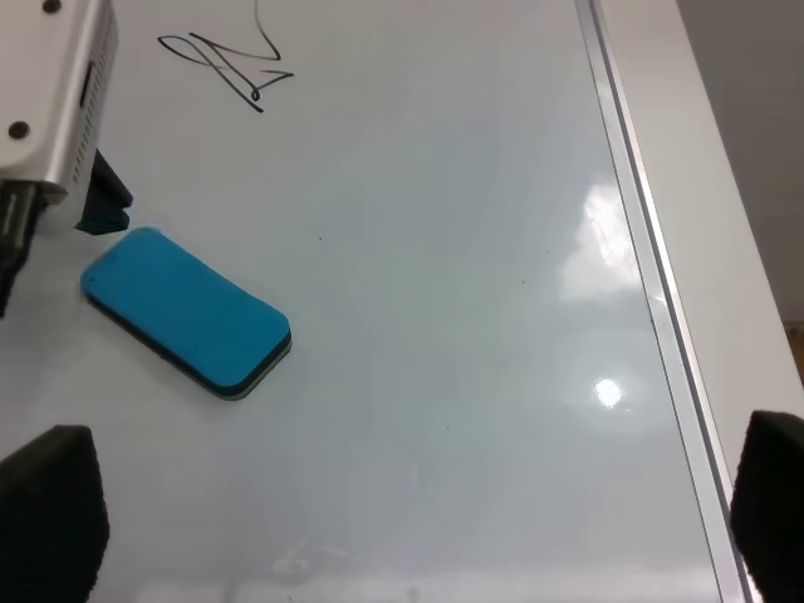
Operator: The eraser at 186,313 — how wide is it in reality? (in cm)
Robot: 5.2cm.
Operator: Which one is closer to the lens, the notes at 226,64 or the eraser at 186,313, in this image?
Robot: The eraser.
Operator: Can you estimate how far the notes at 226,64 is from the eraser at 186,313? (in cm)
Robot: 22.3cm.
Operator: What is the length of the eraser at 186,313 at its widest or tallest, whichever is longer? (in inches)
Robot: 4.4in.
